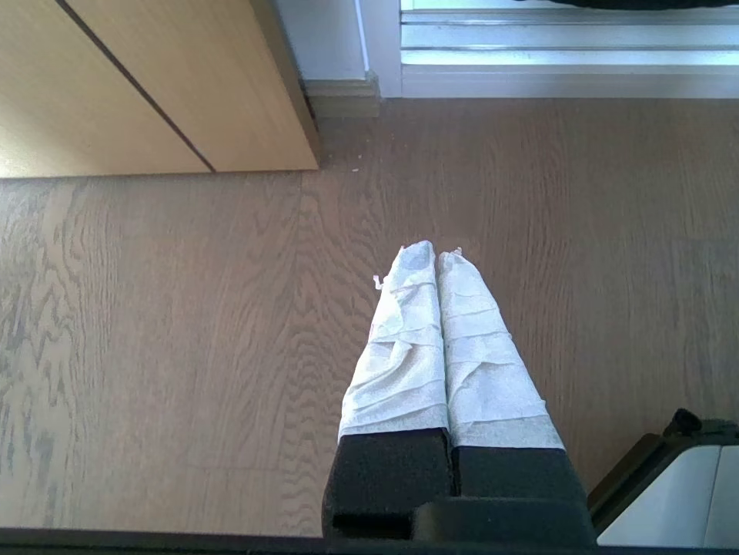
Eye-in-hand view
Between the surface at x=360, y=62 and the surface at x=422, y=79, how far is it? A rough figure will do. 0.11 metres
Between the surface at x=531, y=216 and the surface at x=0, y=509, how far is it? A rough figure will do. 0.83 metres
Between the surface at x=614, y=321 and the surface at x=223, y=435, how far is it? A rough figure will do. 0.55 metres
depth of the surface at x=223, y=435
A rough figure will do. 0.67 metres
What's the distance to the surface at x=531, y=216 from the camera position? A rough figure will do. 0.72 metres
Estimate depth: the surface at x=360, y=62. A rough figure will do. 0.67 metres
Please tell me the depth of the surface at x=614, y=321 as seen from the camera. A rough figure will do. 0.67 metres
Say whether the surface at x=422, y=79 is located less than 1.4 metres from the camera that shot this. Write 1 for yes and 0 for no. 1
